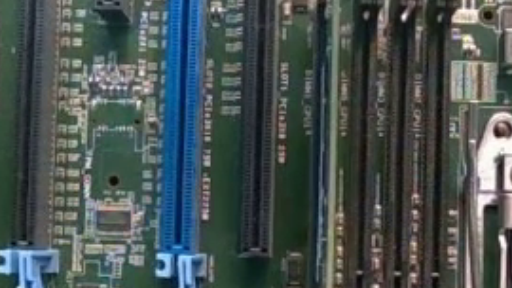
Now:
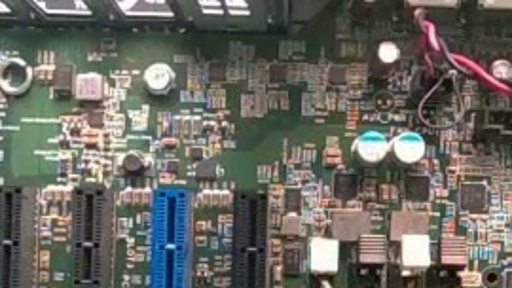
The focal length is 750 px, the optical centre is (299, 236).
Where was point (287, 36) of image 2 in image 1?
out of view
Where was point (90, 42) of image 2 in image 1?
out of view
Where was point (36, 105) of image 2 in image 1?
out of view
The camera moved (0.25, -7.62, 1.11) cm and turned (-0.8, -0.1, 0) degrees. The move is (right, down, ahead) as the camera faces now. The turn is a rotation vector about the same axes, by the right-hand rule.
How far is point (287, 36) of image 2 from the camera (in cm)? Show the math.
In image 1: out of view, so can't triangulate
Estimated depth: about 19.8 cm
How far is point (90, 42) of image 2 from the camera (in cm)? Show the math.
In image 1: out of view, so can't triangulate
Estimated depth: about 19.8 cm
